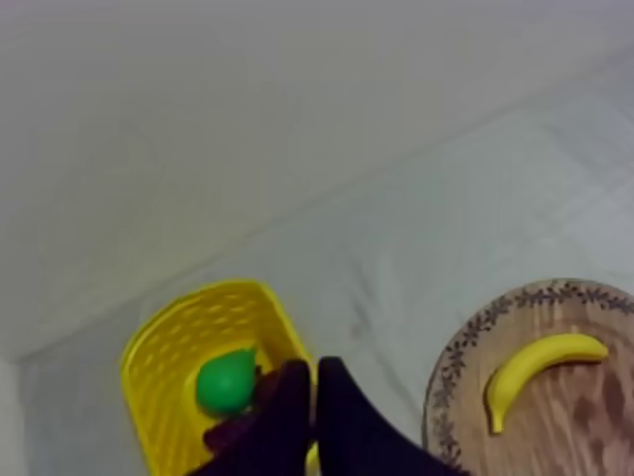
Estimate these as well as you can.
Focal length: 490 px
Query: Can you estimate how wide the pear actually is?
Result: 0.070 meters.
Query: depth of the board
Result: 0.422 meters.
